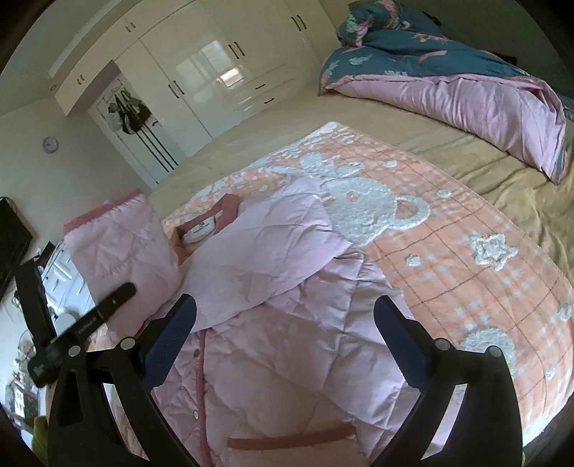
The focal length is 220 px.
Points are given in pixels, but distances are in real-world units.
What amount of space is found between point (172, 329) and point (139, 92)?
2869 millimetres

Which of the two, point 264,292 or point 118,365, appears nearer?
point 118,365

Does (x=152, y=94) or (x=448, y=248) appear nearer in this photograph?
(x=448, y=248)

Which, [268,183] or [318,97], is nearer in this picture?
[268,183]

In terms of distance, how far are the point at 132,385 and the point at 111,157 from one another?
11.617ft

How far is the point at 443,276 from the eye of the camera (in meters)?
0.20

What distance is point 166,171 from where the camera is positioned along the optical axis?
2921mm

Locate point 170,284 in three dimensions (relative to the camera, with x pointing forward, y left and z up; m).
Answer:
(0.288, 0.170, -0.071)

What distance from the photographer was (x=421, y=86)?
1.355 feet

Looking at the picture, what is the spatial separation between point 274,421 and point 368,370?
0.11 metres

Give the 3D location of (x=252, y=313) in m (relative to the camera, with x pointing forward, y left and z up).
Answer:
(0.281, 0.044, -0.103)

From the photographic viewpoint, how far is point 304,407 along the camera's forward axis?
165mm

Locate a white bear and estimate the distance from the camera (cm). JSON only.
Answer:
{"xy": [362, 209], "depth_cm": 33.9}

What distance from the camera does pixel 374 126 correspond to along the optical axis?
0.53m

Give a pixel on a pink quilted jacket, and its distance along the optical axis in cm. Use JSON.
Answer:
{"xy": [287, 352], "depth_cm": 21.8}

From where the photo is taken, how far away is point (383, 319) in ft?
0.30

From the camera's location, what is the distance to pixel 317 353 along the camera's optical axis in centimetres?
19.9

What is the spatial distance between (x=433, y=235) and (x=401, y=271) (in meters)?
0.07

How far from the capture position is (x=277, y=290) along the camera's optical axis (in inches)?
10.76
